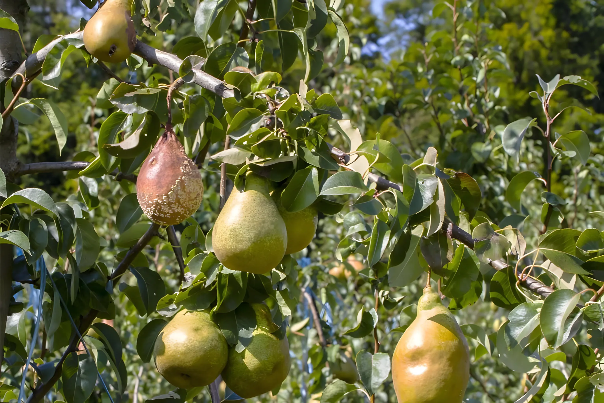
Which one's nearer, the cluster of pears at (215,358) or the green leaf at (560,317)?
The green leaf.
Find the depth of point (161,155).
31.5 inches.
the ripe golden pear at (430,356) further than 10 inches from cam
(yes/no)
Yes.
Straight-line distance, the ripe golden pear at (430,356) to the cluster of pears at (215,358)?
8.8 inches.
